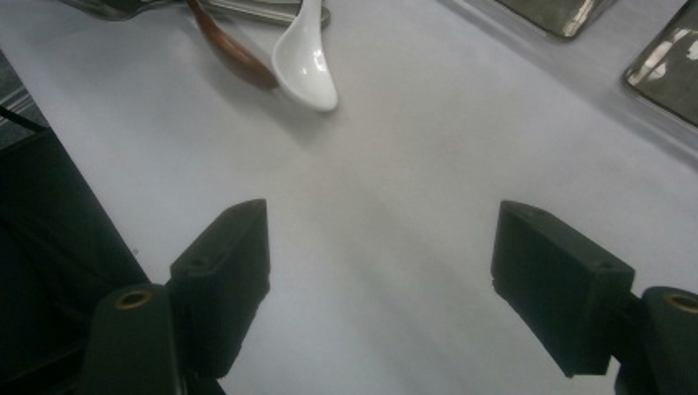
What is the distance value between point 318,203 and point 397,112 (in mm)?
70

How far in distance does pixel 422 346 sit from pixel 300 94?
0.488 feet

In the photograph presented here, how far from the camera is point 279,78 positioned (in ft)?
0.68

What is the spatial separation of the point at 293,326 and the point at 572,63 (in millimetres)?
216

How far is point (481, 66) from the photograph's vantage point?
0.703 ft

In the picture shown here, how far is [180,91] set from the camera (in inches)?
8.79

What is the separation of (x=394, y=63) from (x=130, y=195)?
171 millimetres

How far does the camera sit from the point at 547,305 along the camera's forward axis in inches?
3.01

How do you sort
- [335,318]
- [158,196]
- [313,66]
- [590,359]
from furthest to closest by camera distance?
[313,66]
[158,196]
[335,318]
[590,359]

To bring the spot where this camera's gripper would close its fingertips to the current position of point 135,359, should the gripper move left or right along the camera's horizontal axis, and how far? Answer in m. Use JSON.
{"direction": "left", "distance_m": 0.040}

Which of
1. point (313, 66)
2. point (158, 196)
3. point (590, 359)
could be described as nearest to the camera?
point (590, 359)

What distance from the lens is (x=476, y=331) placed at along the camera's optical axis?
0.527 ft

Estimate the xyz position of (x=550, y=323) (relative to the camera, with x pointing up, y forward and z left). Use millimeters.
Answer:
(-27, 76, -43)

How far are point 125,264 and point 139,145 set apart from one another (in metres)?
0.07

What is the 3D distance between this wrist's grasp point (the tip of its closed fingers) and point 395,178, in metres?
0.08

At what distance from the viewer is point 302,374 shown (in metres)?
0.16

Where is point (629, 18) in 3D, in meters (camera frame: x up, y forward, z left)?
(0.110, 0.220, -0.174)

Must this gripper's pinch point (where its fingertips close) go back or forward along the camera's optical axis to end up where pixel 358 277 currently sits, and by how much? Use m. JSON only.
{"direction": "forward", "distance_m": 0.061}

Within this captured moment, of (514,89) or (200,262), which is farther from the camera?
(514,89)

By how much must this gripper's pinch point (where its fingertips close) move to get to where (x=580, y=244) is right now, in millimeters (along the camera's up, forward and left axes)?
(-3, -39, -39)

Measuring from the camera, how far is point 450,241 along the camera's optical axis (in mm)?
177

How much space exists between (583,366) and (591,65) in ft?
0.67

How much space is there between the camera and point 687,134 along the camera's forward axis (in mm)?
188

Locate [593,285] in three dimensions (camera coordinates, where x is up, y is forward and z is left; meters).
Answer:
(-0.016, 0.064, -0.044)

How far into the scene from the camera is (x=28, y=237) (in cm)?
23.2

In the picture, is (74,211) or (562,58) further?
(74,211)
